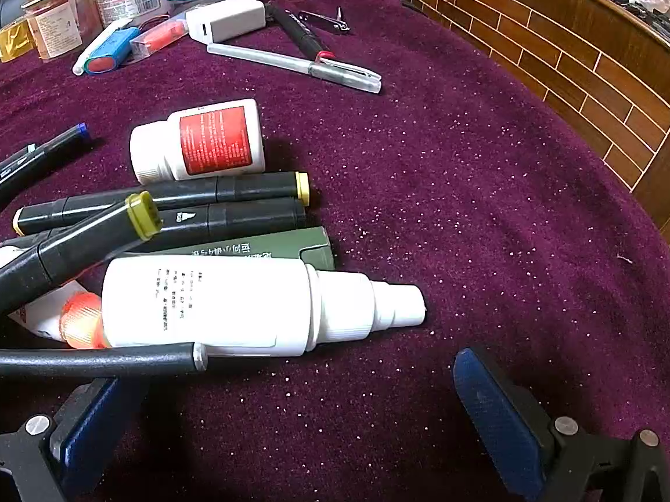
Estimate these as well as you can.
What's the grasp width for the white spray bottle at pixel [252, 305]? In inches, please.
About 1.1in.
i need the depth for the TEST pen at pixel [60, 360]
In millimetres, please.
About 80mm.
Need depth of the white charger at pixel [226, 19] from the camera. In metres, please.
About 0.246m.
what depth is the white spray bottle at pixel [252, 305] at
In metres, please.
About 0.094m.
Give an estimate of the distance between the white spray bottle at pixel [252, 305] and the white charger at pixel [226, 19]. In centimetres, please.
About 25.8cm.
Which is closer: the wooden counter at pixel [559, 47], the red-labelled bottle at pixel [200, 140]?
The red-labelled bottle.
